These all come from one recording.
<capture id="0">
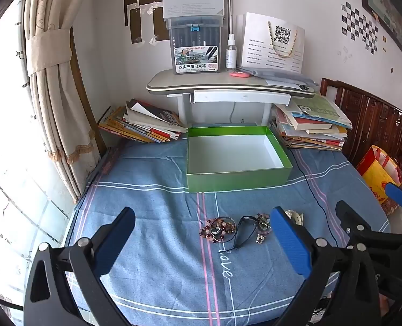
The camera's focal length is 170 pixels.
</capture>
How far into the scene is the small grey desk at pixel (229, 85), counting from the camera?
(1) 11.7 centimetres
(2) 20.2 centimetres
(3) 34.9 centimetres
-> (3)
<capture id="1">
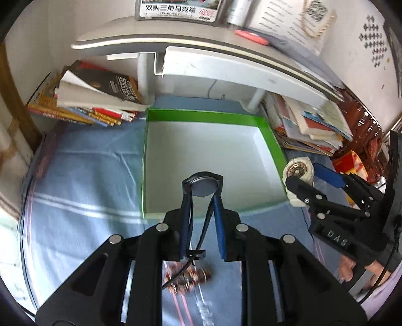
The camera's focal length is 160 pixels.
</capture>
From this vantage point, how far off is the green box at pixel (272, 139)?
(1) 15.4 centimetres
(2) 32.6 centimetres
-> (2)
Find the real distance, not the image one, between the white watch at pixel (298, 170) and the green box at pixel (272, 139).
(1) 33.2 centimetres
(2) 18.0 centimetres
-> (2)
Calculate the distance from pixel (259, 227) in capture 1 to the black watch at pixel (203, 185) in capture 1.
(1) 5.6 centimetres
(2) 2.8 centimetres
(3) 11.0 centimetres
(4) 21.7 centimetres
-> (4)
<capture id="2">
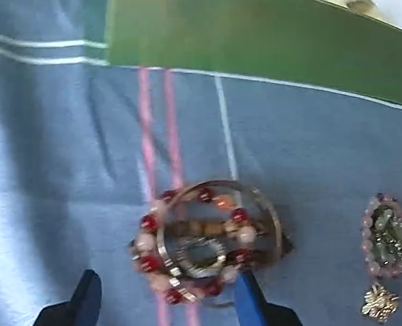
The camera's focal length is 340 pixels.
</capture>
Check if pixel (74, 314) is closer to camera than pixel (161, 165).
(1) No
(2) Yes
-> (2)
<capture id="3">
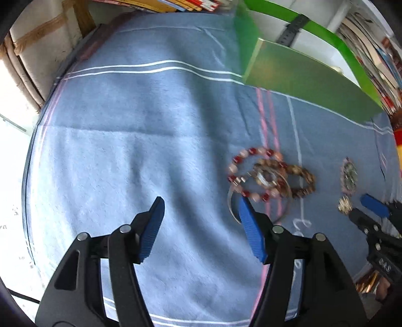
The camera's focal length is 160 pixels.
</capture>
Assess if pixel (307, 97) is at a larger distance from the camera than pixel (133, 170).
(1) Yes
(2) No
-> (1)
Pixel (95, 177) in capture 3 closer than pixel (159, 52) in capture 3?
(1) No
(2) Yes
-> (2)
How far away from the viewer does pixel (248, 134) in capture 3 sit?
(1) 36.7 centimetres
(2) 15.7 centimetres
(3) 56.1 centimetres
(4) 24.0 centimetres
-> (2)
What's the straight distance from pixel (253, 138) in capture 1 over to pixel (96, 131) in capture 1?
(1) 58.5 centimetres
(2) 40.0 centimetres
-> (2)
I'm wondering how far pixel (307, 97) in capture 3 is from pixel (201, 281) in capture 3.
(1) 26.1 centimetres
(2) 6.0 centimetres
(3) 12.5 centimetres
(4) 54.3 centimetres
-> (1)
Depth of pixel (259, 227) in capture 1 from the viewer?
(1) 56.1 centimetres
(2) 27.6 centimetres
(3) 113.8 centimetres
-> (2)
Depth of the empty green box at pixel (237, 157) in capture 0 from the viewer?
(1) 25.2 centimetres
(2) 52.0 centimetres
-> (2)
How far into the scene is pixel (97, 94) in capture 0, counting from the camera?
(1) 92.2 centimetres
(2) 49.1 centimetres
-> (2)
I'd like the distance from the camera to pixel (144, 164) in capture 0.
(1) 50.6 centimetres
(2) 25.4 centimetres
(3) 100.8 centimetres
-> (1)
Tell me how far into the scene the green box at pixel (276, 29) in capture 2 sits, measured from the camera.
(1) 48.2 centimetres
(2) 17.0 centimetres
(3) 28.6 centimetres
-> (2)
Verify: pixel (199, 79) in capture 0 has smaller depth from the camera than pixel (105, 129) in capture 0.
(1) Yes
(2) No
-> (1)
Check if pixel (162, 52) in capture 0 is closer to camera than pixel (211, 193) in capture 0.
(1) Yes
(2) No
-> (2)
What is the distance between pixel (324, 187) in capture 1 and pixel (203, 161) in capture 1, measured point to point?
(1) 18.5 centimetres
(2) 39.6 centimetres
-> (2)
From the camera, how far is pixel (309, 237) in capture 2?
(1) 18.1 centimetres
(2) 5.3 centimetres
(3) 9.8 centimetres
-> (1)
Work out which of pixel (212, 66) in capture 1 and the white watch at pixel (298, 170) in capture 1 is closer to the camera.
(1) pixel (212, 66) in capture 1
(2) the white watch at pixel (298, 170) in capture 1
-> (1)
